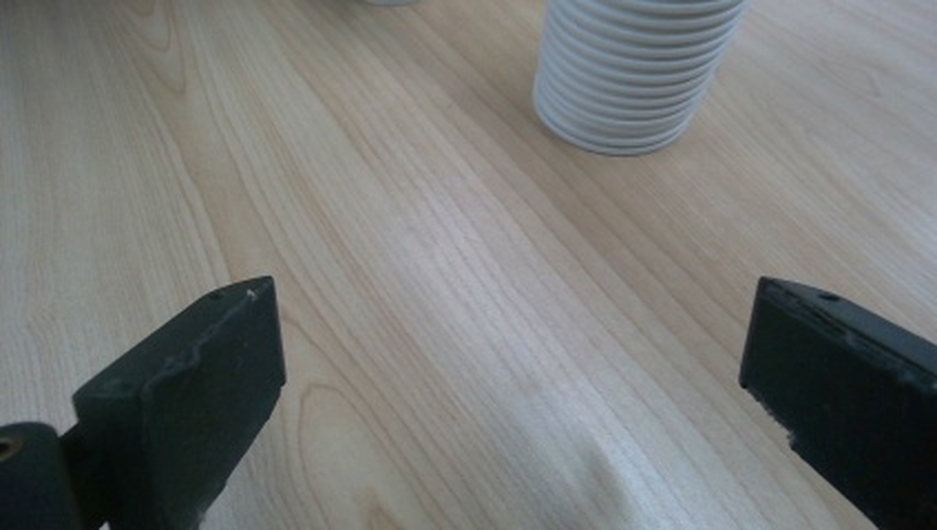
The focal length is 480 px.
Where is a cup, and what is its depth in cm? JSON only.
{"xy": [633, 51], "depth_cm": 16.6}
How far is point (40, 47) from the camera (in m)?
0.25
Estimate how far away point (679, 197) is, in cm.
19.4
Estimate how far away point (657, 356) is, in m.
0.16
